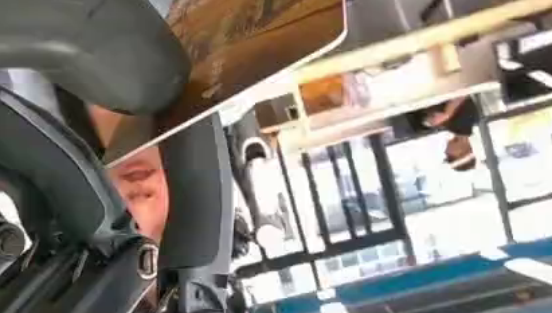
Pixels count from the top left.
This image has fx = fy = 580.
What distance is the spot at (423, 53) from the camera at? Answer in metres. -> 3.16 meters
What's the camera depth reading for the spot at (496, 28)? Answer in metres. -> 3.12 meters
How far does the spot at (496, 28) sit from the spot at (508, 54)? Answer in metres. -> 0.15 meters
